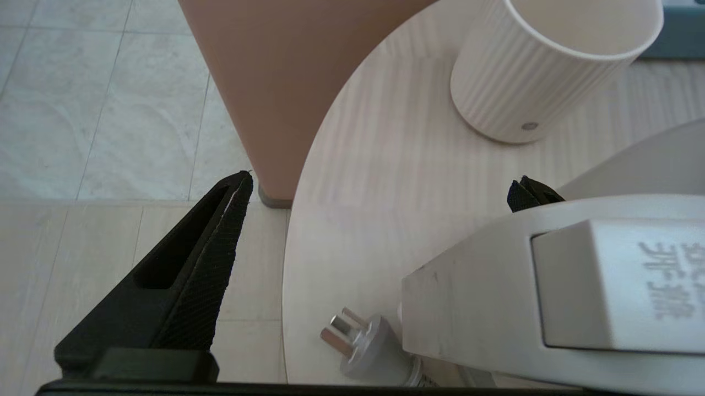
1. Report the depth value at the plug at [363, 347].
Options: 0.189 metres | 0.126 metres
0.189 metres
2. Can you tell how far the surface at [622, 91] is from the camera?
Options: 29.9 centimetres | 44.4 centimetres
29.9 centimetres
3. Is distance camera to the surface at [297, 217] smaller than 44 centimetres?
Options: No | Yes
Yes
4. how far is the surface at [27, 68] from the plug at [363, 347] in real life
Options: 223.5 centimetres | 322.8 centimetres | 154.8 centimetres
154.8 centimetres
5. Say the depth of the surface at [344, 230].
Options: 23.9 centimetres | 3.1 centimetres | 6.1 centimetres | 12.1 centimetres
23.9 centimetres
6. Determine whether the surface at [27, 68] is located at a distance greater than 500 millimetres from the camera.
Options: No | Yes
Yes
